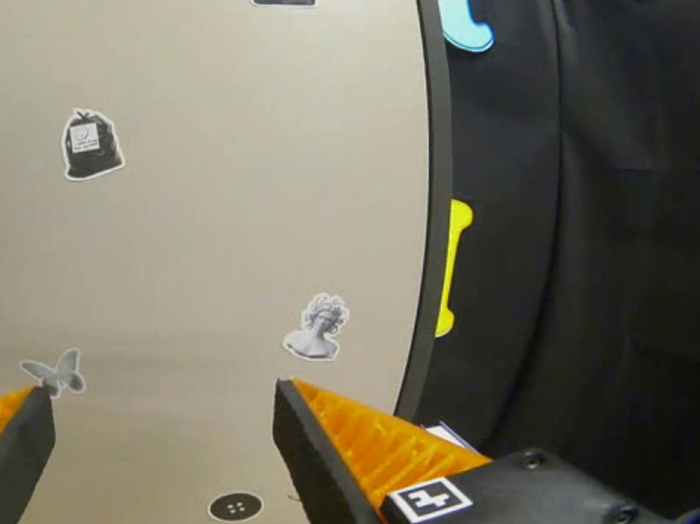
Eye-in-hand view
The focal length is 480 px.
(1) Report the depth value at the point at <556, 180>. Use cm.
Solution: 105.8 cm
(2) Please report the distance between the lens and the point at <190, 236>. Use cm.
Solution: 28.6 cm
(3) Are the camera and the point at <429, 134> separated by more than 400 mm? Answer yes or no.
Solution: no
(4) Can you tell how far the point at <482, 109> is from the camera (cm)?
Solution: 96.8 cm
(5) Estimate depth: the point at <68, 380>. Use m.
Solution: 0.285 m
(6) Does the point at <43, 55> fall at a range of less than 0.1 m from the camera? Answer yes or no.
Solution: no
